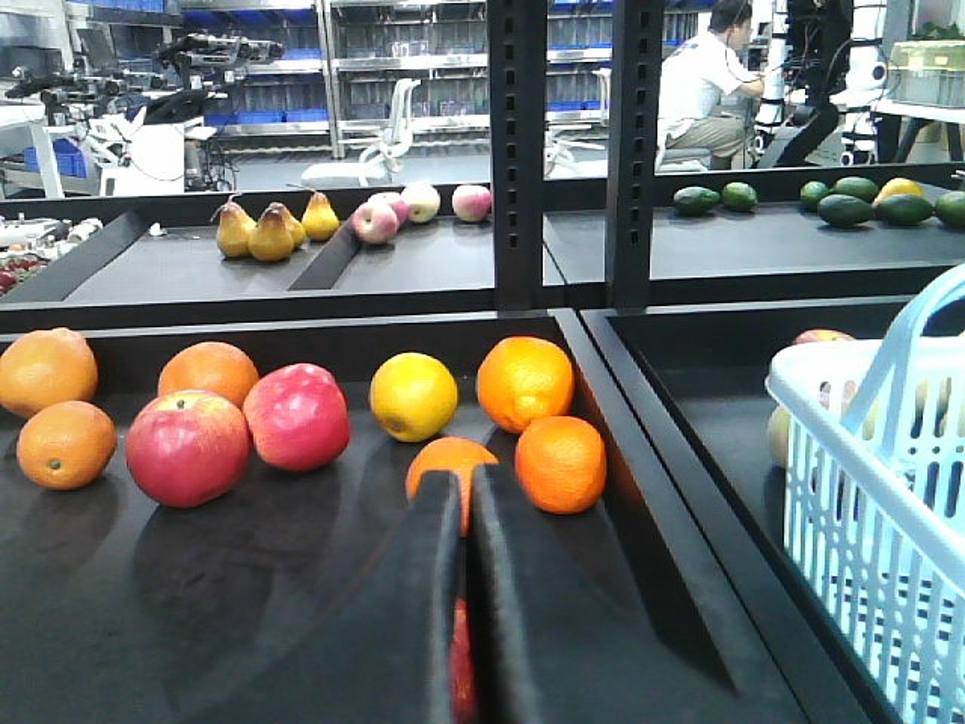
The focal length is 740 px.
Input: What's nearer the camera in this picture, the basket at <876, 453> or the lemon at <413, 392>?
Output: basket
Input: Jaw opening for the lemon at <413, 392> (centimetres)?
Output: 8.1
